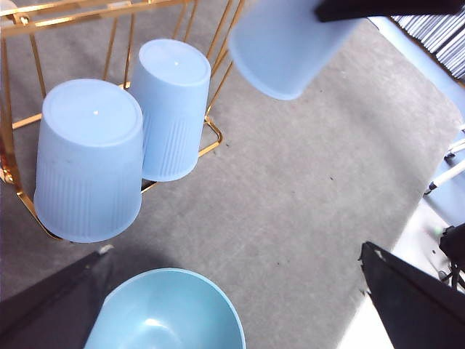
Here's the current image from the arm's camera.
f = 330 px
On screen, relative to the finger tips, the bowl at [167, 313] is lower.
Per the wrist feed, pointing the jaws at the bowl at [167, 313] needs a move down.
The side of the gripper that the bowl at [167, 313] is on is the left.
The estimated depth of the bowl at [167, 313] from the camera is 28.8 cm.
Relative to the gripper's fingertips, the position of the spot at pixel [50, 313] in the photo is lower.
